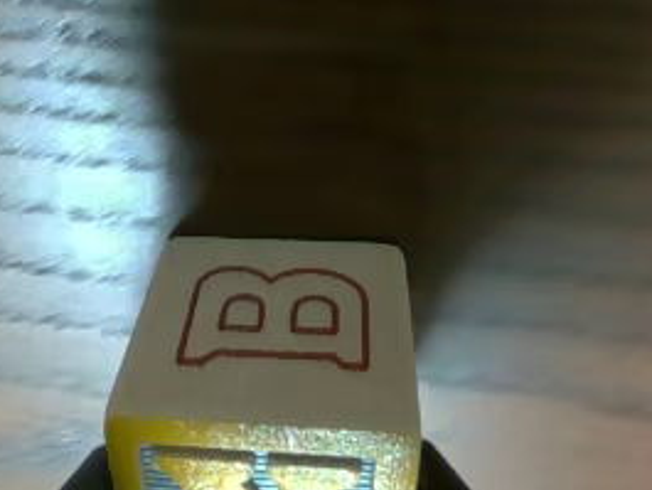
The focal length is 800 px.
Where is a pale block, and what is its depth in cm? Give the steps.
Location: (262, 417)
Endpoints: (106, 425), (419, 436)
Span in the image = sqrt((419 - 106)^2 + (436 - 425)^2) = 313 px
True span: about 3.0 cm
Depth = focal length * true span / span in the image = 800 * 3.0 / 313 = 7.7 cm
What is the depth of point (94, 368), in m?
0.113
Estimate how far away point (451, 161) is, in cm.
9.1
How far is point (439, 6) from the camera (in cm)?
8.2
